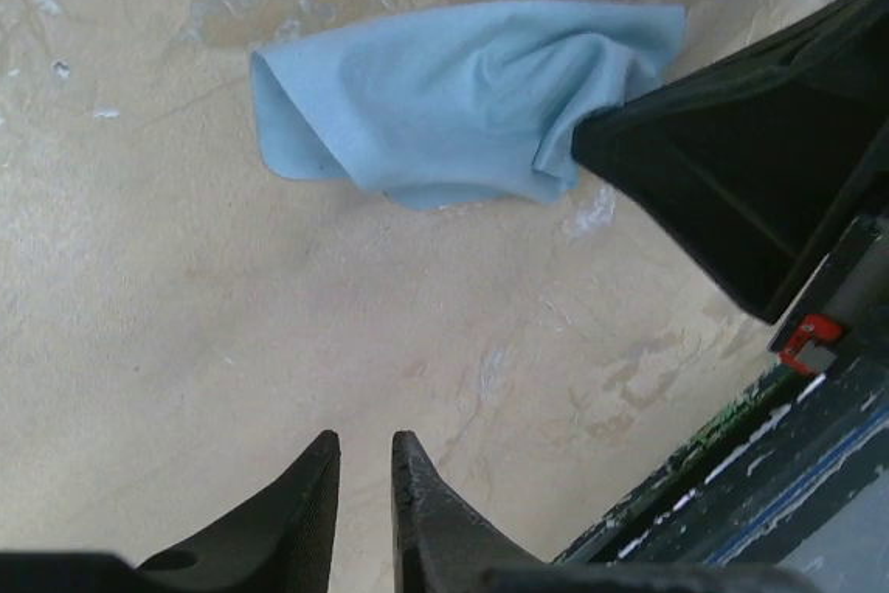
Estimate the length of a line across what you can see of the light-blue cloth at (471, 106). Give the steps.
True size: about 5.6 cm
Opposite edges: (465, 7), (477, 199)
Size in the image = sqrt((477 - 465)^2 + (199 - 7)^2) = 192 px
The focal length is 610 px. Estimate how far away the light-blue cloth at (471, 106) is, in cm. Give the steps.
Depth = focal length * true size / size in the image = 610 * 5.6 / 192 = 17.8 cm
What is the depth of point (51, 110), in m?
0.150
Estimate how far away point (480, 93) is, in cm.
17.9
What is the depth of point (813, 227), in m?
0.137
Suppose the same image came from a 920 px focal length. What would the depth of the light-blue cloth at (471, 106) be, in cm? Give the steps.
Depth = focal length * true size / size in the image = 920 * 5.6 / 192 = 26.8 cm
